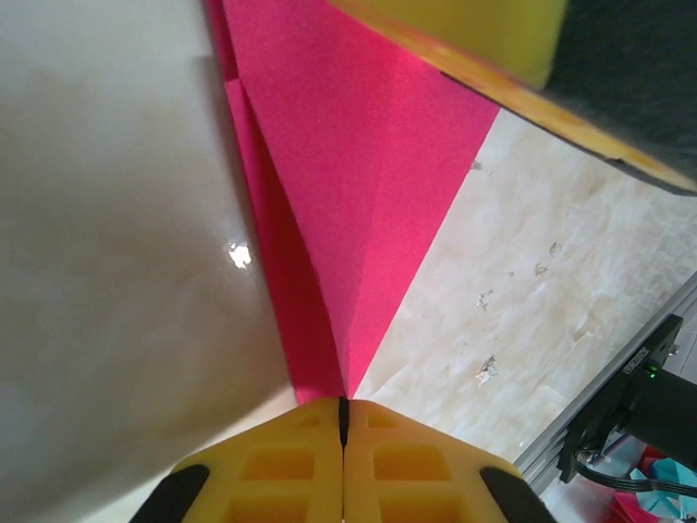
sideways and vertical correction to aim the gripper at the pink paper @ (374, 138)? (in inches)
That's 0.2 in to the right and 2.2 in up.

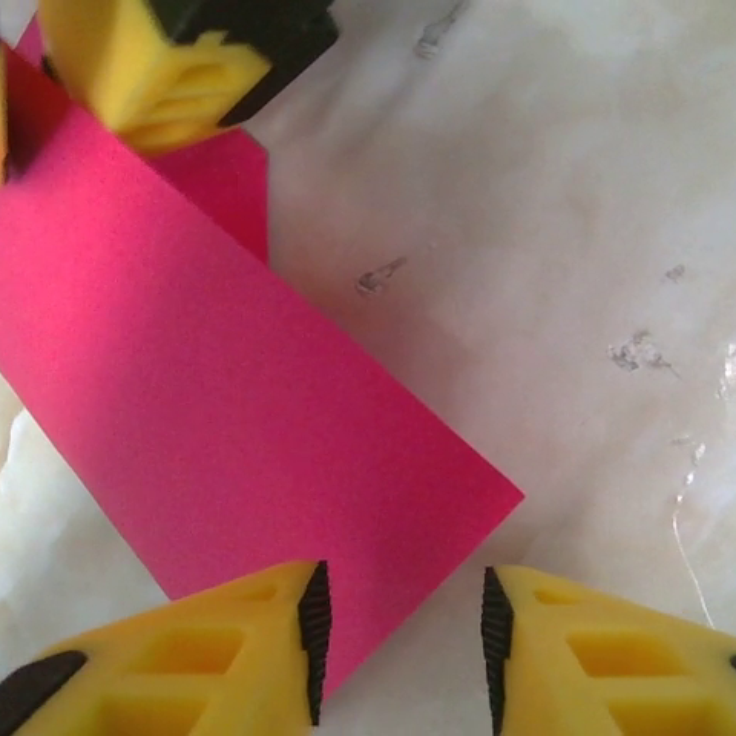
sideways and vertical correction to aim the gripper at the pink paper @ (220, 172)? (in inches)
That's 1.7 in to the left and 2.1 in up.

